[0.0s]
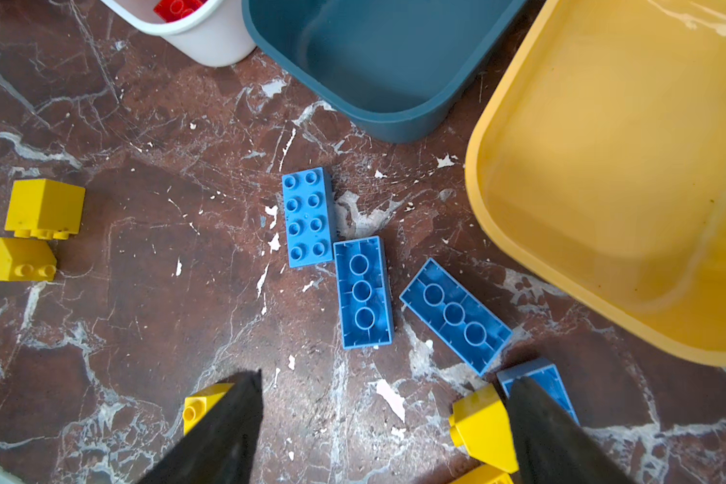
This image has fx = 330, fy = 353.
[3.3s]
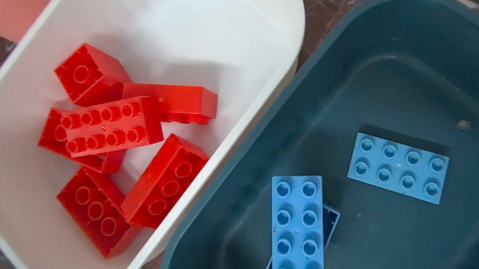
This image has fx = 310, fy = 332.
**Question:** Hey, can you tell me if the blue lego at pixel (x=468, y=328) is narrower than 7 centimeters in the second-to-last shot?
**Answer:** Yes

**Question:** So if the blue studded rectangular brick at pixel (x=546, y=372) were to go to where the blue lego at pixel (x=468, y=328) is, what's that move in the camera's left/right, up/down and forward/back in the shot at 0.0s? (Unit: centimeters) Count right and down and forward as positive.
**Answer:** -4.1, -1.9, 1.6

